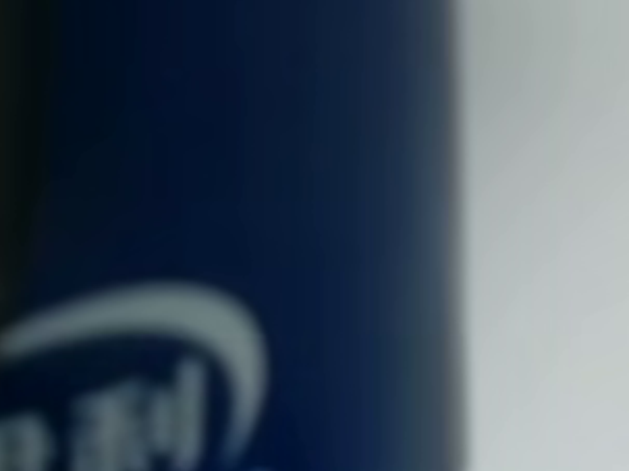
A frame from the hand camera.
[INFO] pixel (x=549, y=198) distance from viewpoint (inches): 13
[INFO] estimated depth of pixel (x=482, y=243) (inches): 13
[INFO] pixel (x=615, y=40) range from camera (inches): 13
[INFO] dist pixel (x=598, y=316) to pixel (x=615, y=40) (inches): 3
